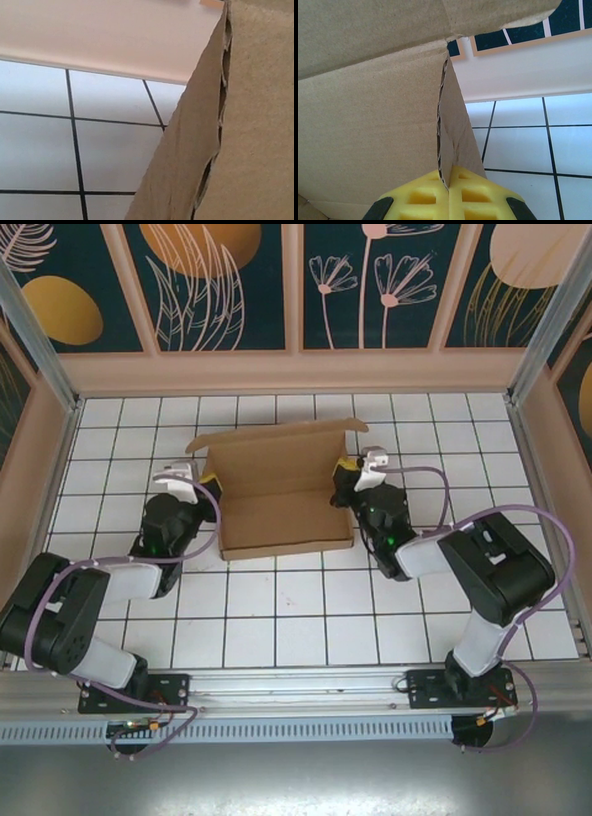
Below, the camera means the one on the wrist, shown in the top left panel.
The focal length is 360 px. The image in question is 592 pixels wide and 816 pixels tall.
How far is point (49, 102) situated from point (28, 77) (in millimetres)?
49

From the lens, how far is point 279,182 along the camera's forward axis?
15.4cm

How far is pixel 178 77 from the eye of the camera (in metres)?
0.526

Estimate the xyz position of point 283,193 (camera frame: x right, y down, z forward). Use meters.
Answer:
(0.064, 0.039, 0.161)

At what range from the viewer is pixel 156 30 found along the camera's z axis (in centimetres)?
48.3

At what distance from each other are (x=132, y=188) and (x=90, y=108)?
0.116 metres

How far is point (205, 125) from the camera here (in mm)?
84

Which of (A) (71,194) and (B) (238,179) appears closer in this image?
(B) (238,179)

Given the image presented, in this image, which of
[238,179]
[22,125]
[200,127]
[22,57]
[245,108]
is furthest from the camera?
[22,57]

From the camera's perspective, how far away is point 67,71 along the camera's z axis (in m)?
0.437

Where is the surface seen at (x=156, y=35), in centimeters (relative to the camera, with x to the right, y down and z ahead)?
(1.3, -9.9, 48.7)

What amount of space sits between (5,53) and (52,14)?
7.4cm

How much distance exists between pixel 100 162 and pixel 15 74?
0.155 m

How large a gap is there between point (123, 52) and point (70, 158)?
0.212 meters

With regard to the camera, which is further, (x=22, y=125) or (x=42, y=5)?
(x=42, y=5)

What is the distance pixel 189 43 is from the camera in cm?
50.6

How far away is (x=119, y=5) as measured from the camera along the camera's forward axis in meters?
0.454

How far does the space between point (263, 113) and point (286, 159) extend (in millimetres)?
36

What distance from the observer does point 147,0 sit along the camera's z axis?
0.458 meters

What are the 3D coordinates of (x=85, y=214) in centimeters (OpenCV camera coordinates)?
(-4.7, 8.1, 27.3)

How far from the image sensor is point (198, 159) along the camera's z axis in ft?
0.271

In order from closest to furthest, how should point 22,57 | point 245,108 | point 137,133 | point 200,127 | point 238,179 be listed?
1. point 200,127
2. point 245,108
3. point 238,179
4. point 137,133
5. point 22,57

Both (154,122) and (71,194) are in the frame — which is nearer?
(71,194)
